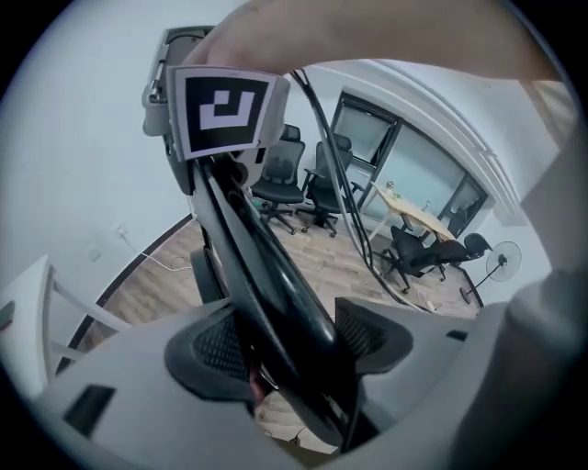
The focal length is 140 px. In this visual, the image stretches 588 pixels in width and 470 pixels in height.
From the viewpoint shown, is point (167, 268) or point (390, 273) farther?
point (390, 273)

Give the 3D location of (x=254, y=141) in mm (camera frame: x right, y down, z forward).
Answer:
(-41, -96, 128)

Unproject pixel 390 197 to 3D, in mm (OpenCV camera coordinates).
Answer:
(1141, -412, 1392)

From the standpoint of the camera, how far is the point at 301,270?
4.261 ft

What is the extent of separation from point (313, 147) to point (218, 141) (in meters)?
1.99

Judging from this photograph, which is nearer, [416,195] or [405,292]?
[405,292]

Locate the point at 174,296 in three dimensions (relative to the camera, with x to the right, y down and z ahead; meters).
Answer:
(-0.867, 0.468, 0.771)

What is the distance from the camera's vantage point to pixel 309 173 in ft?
4.53

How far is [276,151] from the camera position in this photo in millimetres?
1500

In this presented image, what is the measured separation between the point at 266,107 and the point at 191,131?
0.235ft

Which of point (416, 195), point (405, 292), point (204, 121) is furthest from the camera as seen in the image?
point (416, 195)

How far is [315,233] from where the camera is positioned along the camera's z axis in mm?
1771

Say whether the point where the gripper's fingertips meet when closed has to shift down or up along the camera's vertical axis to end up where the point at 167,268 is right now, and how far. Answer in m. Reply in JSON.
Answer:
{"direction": "down", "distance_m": 0.243}

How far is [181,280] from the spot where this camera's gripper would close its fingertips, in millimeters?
1213

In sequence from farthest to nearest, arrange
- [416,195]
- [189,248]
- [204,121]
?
1. [416,195]
2. [189,248]
3. [204,121]

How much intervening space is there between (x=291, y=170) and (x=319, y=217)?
0.73 meters

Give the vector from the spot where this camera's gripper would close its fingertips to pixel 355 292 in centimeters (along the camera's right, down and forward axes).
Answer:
(60.8, 53.7, 113.3)

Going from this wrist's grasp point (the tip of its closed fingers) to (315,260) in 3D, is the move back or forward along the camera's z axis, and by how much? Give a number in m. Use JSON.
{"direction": "forward", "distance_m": 1.327}

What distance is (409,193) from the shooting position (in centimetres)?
198.5

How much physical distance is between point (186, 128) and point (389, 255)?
2238mm

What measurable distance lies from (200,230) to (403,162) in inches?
118.78

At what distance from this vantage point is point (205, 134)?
8.7 cm

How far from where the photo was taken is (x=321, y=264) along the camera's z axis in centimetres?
140.8

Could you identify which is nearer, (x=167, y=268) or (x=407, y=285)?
(x=167, y=268)

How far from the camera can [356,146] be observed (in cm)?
188.7

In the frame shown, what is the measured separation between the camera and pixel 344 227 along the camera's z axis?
208.4cm

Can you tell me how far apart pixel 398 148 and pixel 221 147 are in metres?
2.61
